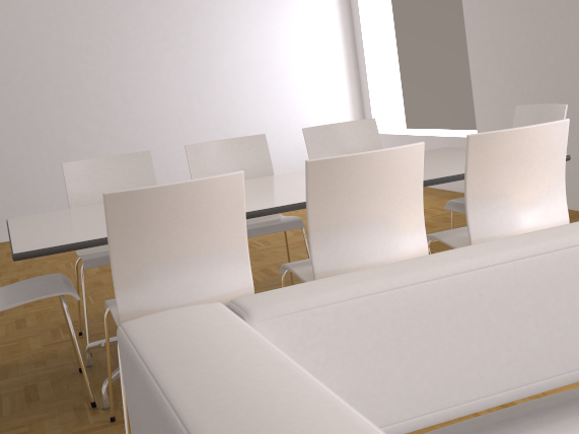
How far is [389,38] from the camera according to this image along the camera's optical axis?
9.89m

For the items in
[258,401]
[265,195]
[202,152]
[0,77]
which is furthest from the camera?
[0,77]

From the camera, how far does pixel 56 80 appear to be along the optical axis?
29.9 ft

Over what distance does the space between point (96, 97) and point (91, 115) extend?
181mm

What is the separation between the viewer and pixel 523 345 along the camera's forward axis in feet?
5.24

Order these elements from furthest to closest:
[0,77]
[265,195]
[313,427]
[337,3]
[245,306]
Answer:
[337,3], [0,77], [265,195], [245,306], [313,427]

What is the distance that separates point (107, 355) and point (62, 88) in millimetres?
6061

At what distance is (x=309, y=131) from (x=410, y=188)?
6.65 ft

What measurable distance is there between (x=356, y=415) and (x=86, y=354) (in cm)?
359

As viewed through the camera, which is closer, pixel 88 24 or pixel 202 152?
pixel 202 152

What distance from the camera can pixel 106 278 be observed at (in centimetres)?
652

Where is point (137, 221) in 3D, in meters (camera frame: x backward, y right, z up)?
(-3.06, -0.50, -0.01)

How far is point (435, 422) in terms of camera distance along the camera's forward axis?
1.55 metres

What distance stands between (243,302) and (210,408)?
1.60ft

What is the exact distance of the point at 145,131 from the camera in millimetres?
9414

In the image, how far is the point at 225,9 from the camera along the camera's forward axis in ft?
31.3

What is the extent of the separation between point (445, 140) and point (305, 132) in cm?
331

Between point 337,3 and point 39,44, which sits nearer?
point 39,44

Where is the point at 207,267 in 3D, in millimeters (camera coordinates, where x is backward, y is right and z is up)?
(-3190, -281, -171)

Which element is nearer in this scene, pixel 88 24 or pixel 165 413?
pixel 165 413

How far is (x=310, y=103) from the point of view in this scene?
9927 millimetres

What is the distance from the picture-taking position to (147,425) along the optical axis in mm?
1311

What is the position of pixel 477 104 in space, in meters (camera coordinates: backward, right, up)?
(-7.65, 1.63, 0.97)
